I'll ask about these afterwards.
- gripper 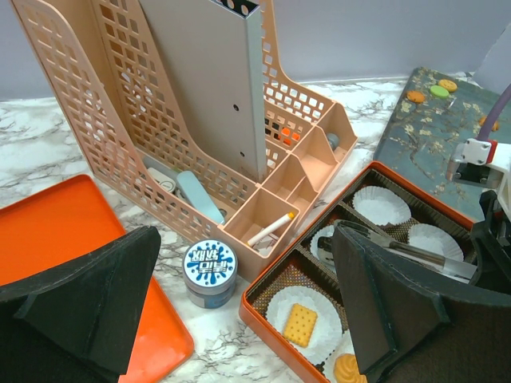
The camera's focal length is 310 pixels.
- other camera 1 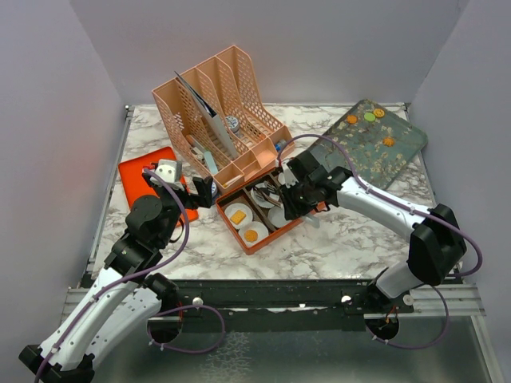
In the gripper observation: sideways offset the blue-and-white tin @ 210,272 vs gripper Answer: Left: 1.9 inches.
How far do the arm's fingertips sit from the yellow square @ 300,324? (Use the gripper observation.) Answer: 11.0 inches.
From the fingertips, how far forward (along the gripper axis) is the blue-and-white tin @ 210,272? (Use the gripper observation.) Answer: 3.2 inches.
